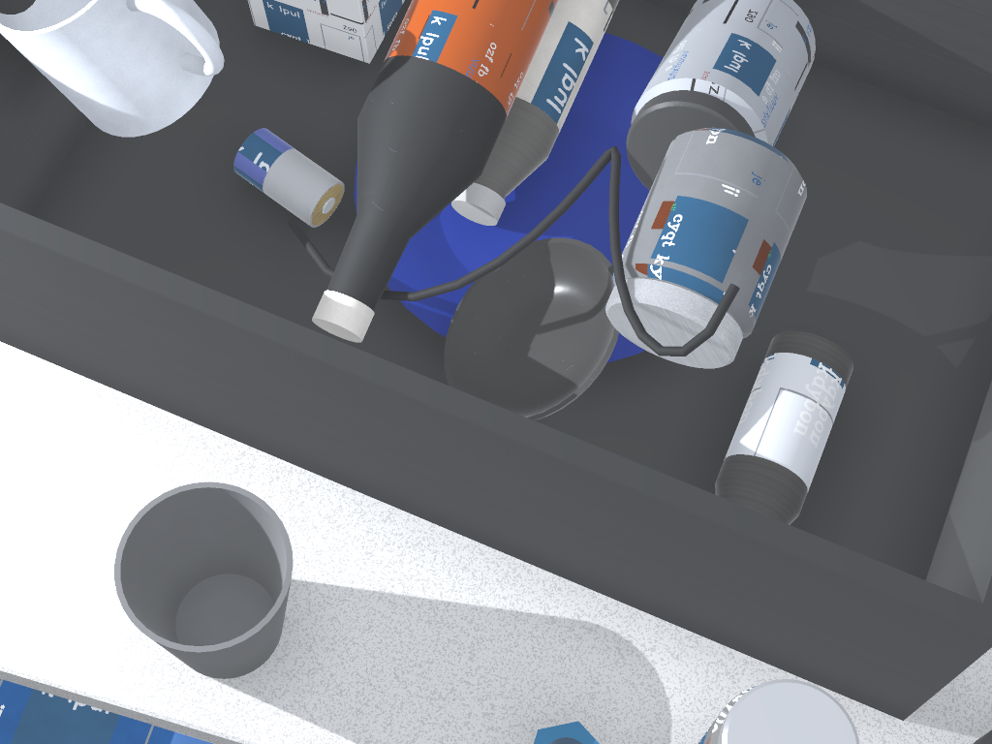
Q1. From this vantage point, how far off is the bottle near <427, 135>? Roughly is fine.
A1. 35 inches.

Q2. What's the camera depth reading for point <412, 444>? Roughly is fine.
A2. 33 inches.

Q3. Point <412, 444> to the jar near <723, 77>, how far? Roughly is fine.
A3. 11 inches.

